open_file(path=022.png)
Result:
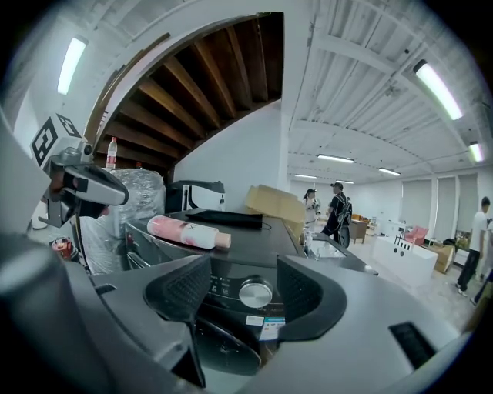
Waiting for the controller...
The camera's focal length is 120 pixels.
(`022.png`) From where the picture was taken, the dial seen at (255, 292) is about 7.2 inches away.
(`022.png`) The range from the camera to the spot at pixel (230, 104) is 50.3 inches.
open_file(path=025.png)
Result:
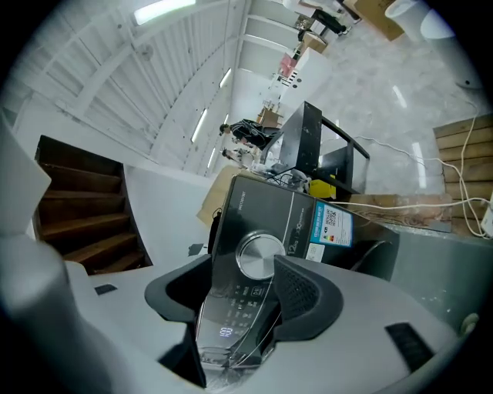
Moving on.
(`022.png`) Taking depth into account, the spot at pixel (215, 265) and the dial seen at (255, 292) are 3.7 inches apart.
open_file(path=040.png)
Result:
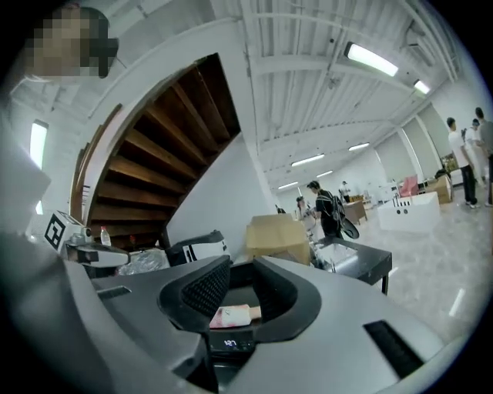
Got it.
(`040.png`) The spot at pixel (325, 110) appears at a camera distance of 68.0 inches.
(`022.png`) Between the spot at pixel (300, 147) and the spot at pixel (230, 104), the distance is 107.8 inches.
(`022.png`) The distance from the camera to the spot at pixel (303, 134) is 96.8 inches.
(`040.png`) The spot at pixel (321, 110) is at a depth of 66.8 inches.
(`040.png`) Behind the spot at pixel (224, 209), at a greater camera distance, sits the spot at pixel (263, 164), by 71.6 inches.
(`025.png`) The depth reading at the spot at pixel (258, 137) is 86.5 inches.
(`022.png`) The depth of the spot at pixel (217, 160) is 66.6 inches.
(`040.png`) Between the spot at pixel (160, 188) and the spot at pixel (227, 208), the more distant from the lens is the spot at pixel (227, 208).
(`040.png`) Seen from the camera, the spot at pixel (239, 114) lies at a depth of 50.2 inches.
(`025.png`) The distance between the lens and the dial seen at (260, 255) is 5.5 inches.
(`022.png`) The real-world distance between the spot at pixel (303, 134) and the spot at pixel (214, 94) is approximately 90.8 inches.
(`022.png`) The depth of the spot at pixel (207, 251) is 9.1 inches.
